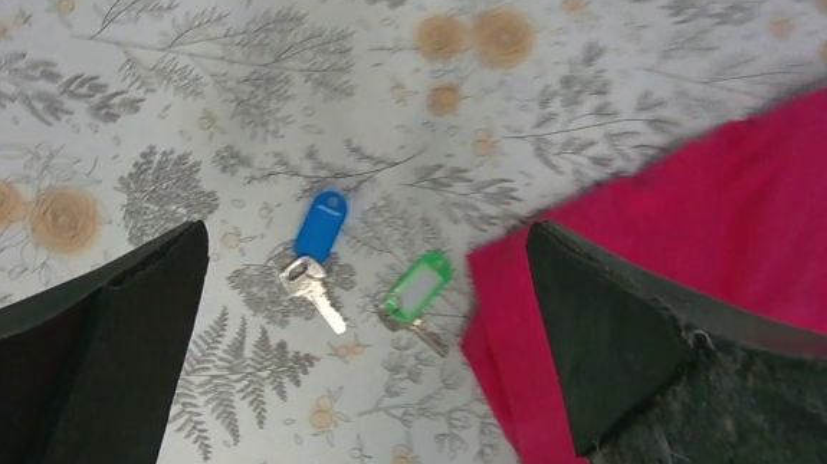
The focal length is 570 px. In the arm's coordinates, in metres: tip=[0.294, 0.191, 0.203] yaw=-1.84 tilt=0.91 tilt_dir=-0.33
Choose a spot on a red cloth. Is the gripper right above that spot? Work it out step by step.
Red cloth: at (722, 219)
Going straight down, the gripper lands at: (347, 204)
Offset right in the image ≈ 0.235 m
Offset up in the image ≈ -0.009 m
Image right, in the arm's axes = (cos(yaw), sin(yaw)) = (cos(-1.84), sin(-1.84)) = (-0.266, -0.964)
Image up, in the arm's axes = (-sin(yaw), cos(yaw)) = (0.964, -0.266)
Move = offset right × image right + offset up × image up = 0.235 × (-0.266, -0.964) + (-0.009) × (0.964, -0.266) = (-0.071, -0.224) m
Goal = tip + move = (0.294, 0.191) + (-0.071, -0.224) = (0.223, -0.033) m
Length of the move = √((-0.071)² + (-0.224)²) = 0.235 m
Lined up (within 0.02 m)? 0.235 ≥ 0.02, so no
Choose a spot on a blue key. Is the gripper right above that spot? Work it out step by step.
Blue key: at (327, 213)
Going straight down, the gripper lands at: (347, 204)
Offset right in the image ≈ -0.012 m
Offset up in the image ≈ -0.004 m
Image right, in the arm's axes = (cos(yaw), sin(yaw)) = (cos(-1.84), sin(-1.84)) = (-0.266, -0.964)
Image up, in the arm's axes = (-sin(yaw), cos(yaw)) = (0.964, -0.266)
Move = offset right × image right + offset up × image up = -0.012 × (-0.266, -0.964) + (-0.004) × (0.964, -0.266) = (-0.001, 0.013) m
Goal = tip + move = (0.294, 0.191) + (-0.001, 0.013) = (0.293, 0.204) m
Length of the move = √((-0.001)² + 0.013²) = 0.013 m
Lined up (within 0.02 m)? 0.013 < 0.02, so yes
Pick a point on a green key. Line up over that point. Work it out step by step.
Green key: at (429, 276)
Going straight down, the gripper lands at: (347, 204)
Offset right in the image ≈ 0.051 m
Offset up in the image ≈ -0.044 m
Image right, in the arm's axes = (cos(yaw), sin(yaw)) = (cos(-1.84), sin(-1.84)) = (-0.266, -0.964)
Image up, in the arm's axes = (-sin(yaw), cos(yaw)) = (0.964, -0.266)
Move = offset right × image right + offset up × image up = 0.051 × (-0.266, -0.964) + (-0.044) × (0.964, -0.266) = (-0.056, -0.037) m
Goal = tip + move = (0.294, 0.191) + (-0.056, -0.037) = (0.238, 0.154) m
Length of the move = √((-0.056)² + (-0.037)²) = 0.067 m
Lined up already (within 0.02 m)? 0.067 ≥ 0.02, so no
